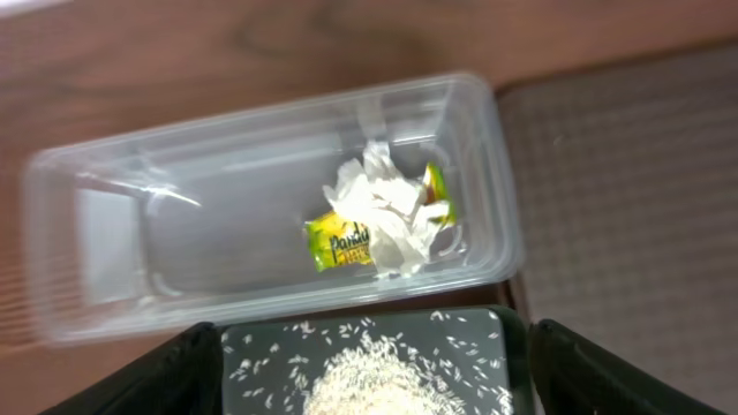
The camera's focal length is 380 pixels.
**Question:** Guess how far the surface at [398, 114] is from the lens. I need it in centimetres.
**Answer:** 28.5

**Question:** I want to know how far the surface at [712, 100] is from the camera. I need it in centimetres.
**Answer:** 32.6

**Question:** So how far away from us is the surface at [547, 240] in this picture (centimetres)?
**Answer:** 32.4

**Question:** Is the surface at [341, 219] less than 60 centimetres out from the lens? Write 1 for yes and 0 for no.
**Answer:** 1

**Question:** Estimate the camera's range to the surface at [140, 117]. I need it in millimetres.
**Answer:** 371

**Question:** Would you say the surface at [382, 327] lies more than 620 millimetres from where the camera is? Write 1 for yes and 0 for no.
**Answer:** 0

